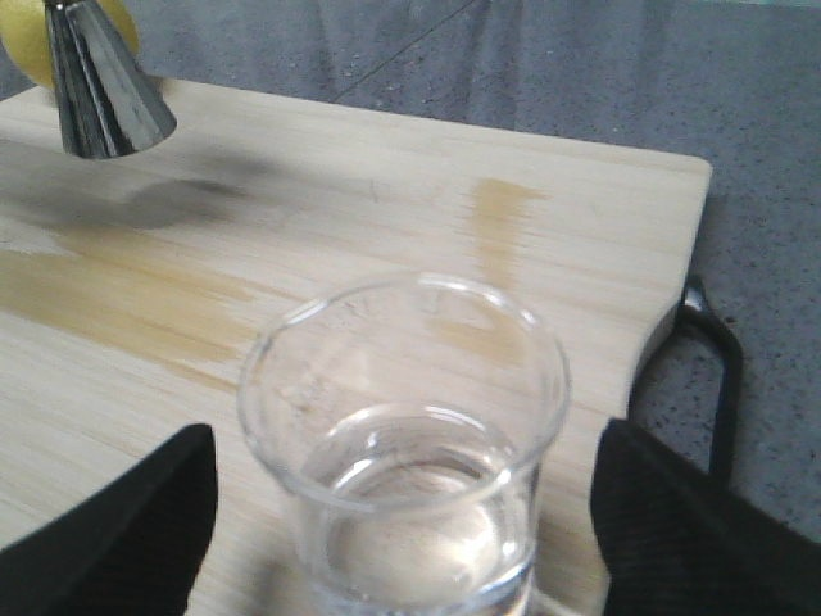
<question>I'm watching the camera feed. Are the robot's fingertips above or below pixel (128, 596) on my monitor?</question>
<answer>above</answer>
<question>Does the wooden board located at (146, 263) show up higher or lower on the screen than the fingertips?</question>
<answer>higher</answer>
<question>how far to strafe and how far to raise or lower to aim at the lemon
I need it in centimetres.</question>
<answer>left 19.2, up 8.1</answer>
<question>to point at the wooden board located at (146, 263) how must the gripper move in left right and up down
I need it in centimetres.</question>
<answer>left 9.4, up 0.3</answer>
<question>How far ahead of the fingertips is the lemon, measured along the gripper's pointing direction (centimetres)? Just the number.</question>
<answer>24.4</answer>
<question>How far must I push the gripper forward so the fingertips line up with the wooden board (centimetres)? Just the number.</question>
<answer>11.5</answer>
